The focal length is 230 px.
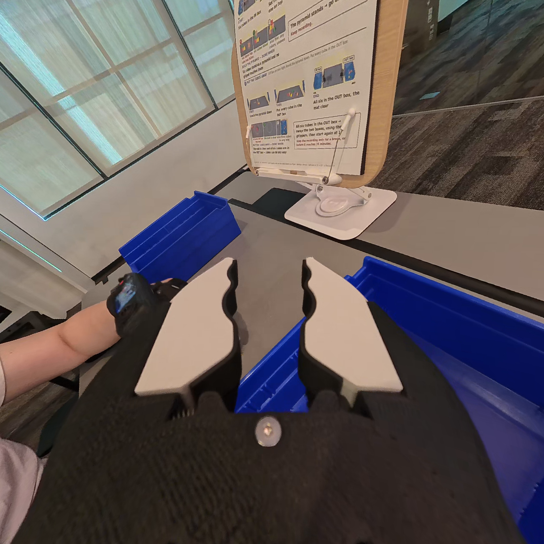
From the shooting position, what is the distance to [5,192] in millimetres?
2051

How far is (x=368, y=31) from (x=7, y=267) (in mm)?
3120

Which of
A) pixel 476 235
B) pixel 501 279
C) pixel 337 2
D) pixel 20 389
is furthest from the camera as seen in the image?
pixel 20 389

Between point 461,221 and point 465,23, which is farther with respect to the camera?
point 465,23

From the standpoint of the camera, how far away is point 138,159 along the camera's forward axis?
2.56 metres

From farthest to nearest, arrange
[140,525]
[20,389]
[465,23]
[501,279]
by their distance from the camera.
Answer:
[465,23]
[20,389]
[501,279]
[140,525]

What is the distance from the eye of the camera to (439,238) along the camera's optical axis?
1.217 feet

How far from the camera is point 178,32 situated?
2.38 meters

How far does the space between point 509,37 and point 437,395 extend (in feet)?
15.54

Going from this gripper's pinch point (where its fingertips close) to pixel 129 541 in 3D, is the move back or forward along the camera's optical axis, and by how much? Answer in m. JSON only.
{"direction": "back", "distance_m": 0.108}

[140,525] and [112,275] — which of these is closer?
[140,525]

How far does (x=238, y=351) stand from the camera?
75 mm

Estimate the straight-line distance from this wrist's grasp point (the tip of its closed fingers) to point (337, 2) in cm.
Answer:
33.7

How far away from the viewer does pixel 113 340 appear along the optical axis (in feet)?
1.65

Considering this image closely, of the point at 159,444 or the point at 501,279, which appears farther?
the point at 501,279

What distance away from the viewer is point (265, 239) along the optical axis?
56.6cm

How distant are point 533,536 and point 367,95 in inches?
16.76

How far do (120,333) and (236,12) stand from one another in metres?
0.54

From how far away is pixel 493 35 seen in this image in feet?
9.64

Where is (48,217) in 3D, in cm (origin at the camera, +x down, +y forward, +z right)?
(-55.5, 231.0, -225.8)

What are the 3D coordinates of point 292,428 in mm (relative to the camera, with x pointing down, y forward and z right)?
(35, 51, 5)

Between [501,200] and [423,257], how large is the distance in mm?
1370

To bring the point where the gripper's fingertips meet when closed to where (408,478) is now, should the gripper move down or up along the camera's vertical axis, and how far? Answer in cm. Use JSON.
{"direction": "down", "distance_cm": 4.6}

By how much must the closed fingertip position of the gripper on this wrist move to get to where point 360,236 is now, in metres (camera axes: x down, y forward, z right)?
(-0.063, 0.299, 0.174)

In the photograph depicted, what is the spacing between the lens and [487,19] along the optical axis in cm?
350.9

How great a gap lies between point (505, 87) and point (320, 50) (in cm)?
291.6

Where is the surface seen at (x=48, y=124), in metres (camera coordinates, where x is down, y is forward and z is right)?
(-1.353, 2.091, -2.051)
